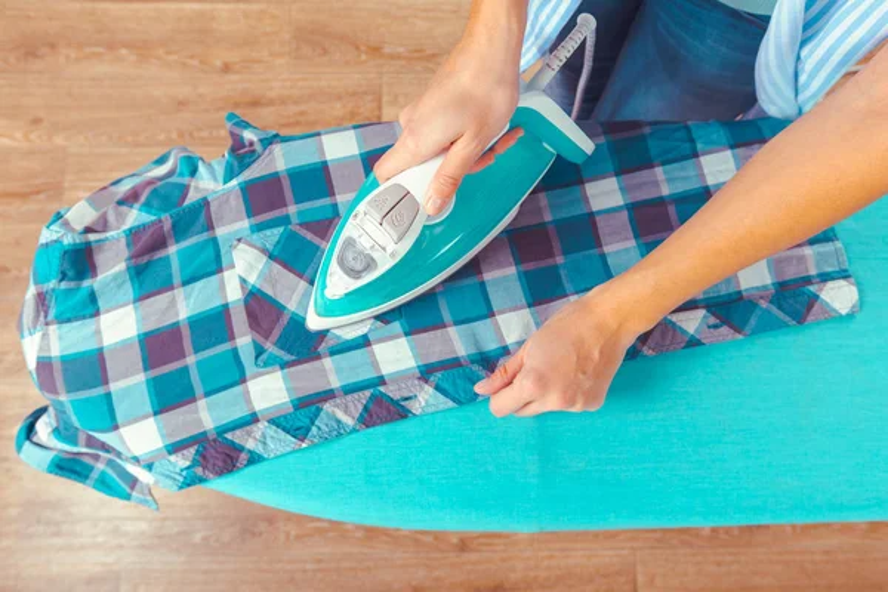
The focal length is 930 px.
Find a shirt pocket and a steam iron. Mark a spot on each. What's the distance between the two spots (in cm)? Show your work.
Shirt pocket: at (289, 296), depth ≈ 80.7 cm
Steam iron: at (446, 240), depth ≈ 75.4 cm
Gap across the image ≈ 14.4 cm
Depth gap = 80.7 − 75.4 = 5.3 cm
Straight-line distance = √(gap across the image² + depth gap²) = √(14.4² + 5.3²) = 15.3 cm
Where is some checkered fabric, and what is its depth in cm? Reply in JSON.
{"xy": [241, 276], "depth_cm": 80.9}
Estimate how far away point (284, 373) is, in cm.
79.9
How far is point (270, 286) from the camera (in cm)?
80.9
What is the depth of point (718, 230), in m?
0.613
